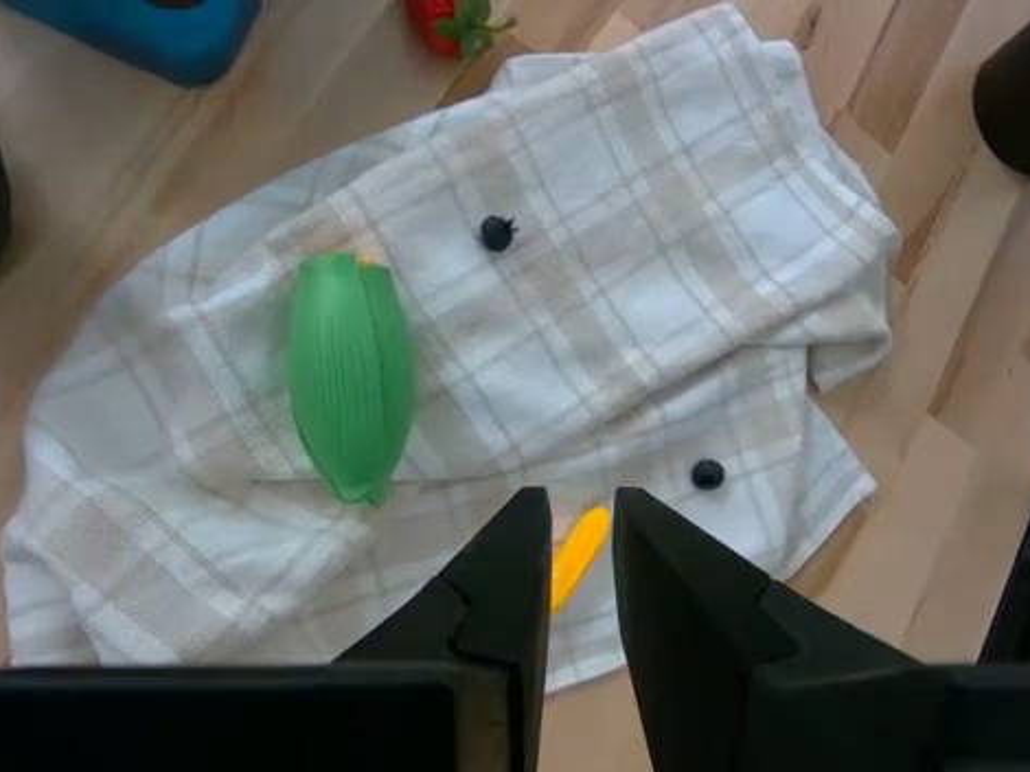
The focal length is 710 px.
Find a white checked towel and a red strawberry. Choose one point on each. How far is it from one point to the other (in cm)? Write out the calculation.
White checked towel: pixel (623, 343), depth ≈ 32.6 cm
Red strawberry: pixel (459, 36), depth ≈ 31.9 cm
Offset in the image plane ≈ 15.7 cm
Depth offset = 32.6 − 31.9 = 0.7 cm
Straight-line distance = √(offset in the image plane² + depth offset²) = √(15.7² + 0.7²) = 15.7 cm
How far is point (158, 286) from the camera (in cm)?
27.5
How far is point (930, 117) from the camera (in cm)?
41.7
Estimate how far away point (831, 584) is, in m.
0.368
